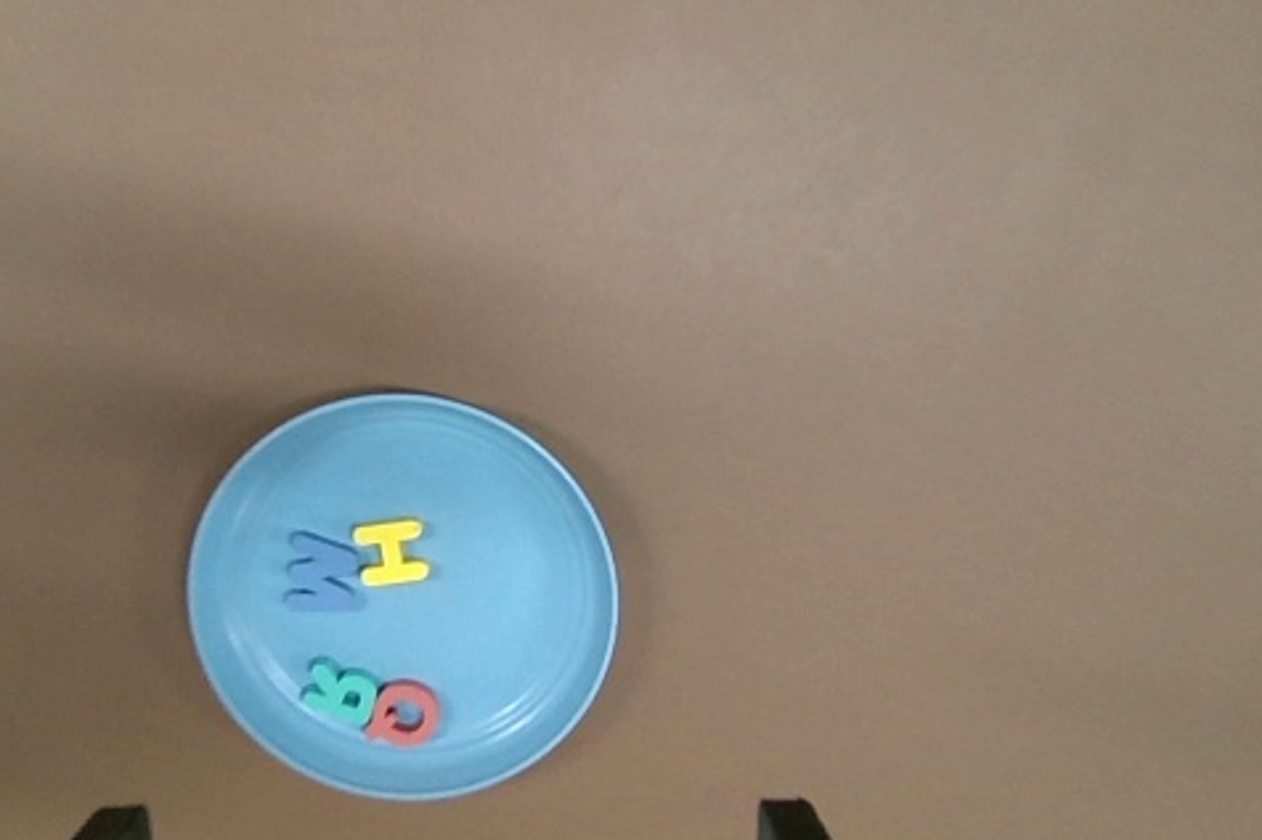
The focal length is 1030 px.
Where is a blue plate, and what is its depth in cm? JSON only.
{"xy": [404, 589], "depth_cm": 48.9}
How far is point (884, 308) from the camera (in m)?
0.460
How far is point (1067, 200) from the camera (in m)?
0.447
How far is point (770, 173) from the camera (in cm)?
44.7
